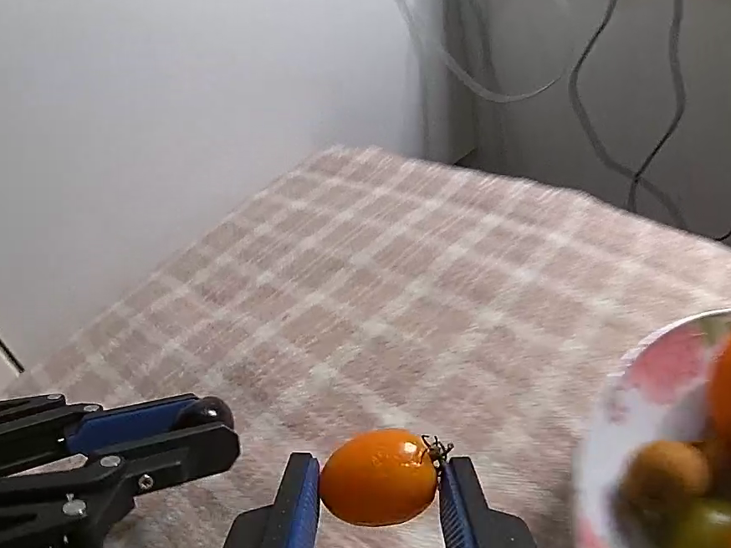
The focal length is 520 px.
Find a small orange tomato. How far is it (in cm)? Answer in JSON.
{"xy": [378, 476], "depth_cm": 12.0}
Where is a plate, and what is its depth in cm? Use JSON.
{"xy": [638, 380], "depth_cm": 18.0}
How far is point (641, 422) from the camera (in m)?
0.174
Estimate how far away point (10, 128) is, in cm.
27.3
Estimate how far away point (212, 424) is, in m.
0.177
